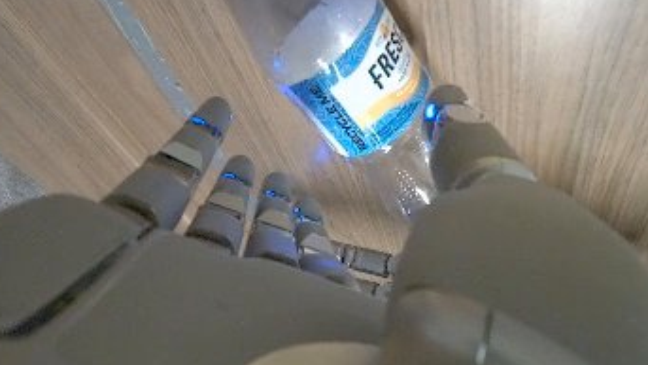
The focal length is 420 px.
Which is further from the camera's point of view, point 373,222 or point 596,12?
point 373,222

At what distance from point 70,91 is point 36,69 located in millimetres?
26

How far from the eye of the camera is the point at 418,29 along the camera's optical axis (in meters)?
0.223

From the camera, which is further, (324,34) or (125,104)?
(125,104)

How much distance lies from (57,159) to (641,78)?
1.649ft

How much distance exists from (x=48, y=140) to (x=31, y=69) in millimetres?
100

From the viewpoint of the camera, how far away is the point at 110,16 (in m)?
0.275

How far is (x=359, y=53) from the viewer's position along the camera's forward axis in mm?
180

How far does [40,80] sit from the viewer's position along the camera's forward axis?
13.74 inches

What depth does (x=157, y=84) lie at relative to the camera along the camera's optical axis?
31.6cm

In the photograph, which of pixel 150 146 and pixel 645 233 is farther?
pixel 150 146

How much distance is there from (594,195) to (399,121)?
182 millimetres

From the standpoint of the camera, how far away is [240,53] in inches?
10.70

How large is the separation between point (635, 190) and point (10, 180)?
62.3 centimetres

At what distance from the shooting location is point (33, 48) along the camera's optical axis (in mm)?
321

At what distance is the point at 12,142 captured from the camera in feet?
1.457

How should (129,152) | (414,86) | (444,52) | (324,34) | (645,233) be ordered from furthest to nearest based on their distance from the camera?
(129,152), (645,233), (444,52), (414,86), (324,34)

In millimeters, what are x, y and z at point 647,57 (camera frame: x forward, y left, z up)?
(200, -167, 59)

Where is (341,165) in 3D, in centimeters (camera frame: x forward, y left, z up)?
(33.8, -1.5, 1.3)

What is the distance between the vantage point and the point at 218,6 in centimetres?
24.7

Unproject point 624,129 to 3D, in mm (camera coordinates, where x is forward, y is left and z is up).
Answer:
(238, -182, 30)

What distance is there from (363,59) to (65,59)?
0.253 metres

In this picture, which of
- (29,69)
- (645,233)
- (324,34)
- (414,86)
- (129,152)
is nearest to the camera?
(324,34)
